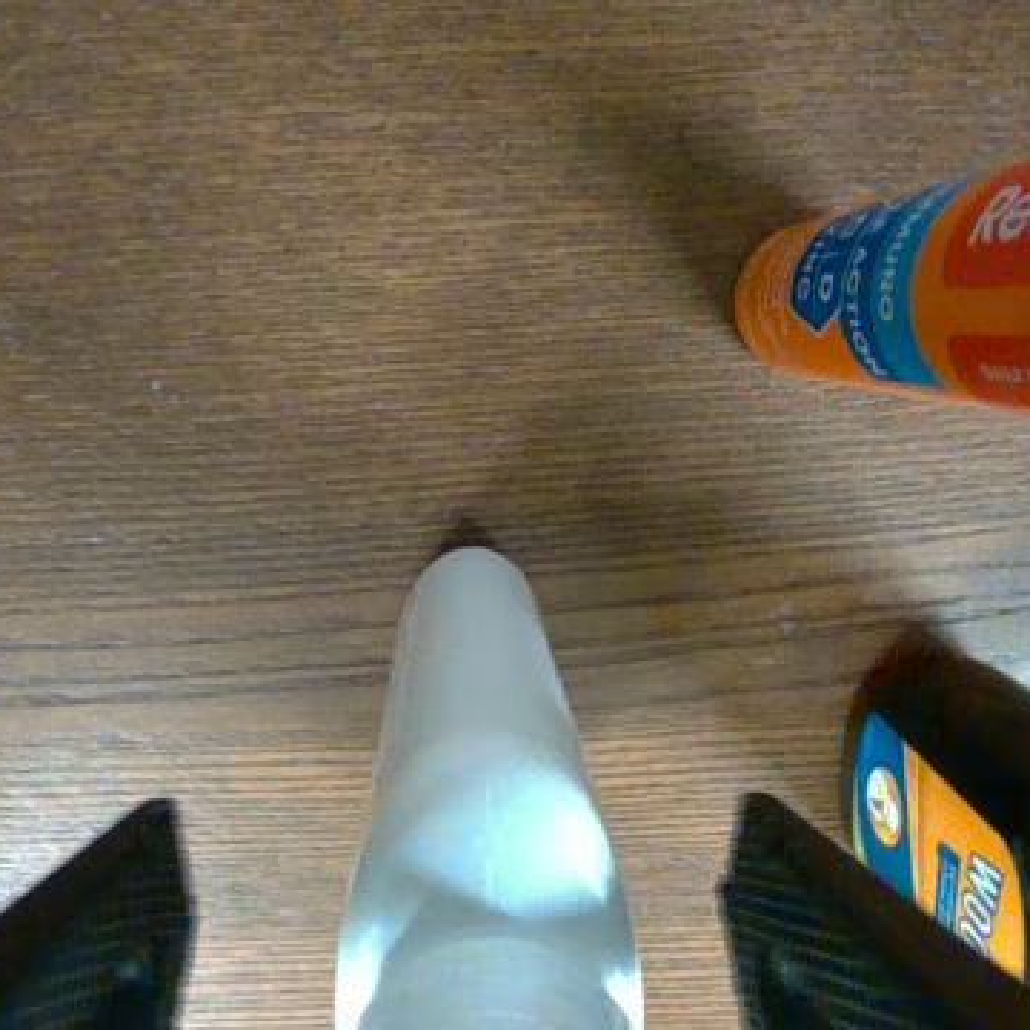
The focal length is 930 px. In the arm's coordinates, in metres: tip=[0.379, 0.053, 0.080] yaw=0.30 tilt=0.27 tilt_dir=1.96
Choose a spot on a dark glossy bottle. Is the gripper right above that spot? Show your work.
Dark glossy bottle: at (1025, 831)
Where the gripper would land: (475, 604)
Offset right in the picture ≈ 0.080 m
Offset up in the picture ≈ -0.016 m
Picture right, in the arm's axes = (cos(yaw), sin(yaw)) = (cos(0.30), sin(0.30)) = (0.955, 0.296)
Picture up, in the arm's axes = (-sin(yaw), cos(yaw)) = (-0.296, 0.955)
Move = offset right × picture right + offset up × picture up = 0.080 × (0.955, 0.296) + (-0.016) × (-0.296, 0.955) = (0.081, 0.008) m
Goal = tip + move = (0.379, 0.053) + (0.081, 0.008) = (0.460, 0.061) m
Length of the move = √(0.081² + 0.008²) = 0.081 m
Lined up (within 0.02 m)? 0.081 ≥ 0.02, so no
